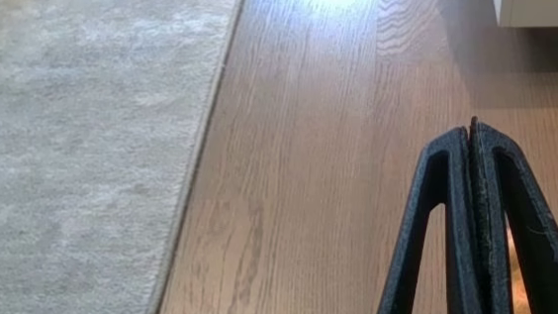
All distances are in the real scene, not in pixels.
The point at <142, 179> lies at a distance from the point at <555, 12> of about 0.693 metres.
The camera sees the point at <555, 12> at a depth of 0.951 metres.
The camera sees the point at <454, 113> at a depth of 1.029 metres.
